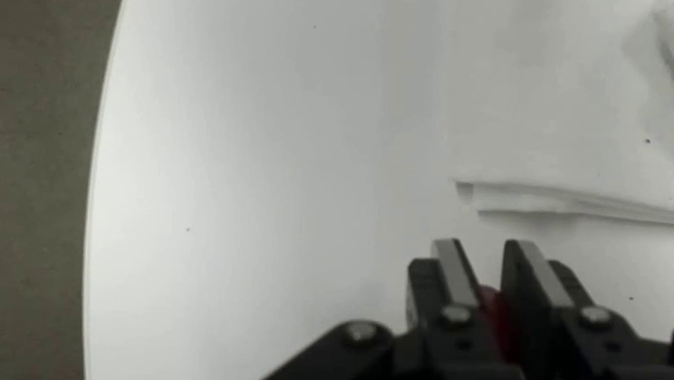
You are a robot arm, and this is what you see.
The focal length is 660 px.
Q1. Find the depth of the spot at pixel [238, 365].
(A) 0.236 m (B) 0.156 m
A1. (A)

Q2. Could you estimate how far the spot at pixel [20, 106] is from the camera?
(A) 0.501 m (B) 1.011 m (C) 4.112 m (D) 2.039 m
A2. (B)

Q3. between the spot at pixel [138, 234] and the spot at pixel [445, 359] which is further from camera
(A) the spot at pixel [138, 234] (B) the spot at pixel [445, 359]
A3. (A)

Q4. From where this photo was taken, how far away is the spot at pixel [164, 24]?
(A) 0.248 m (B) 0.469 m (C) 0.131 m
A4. (A)

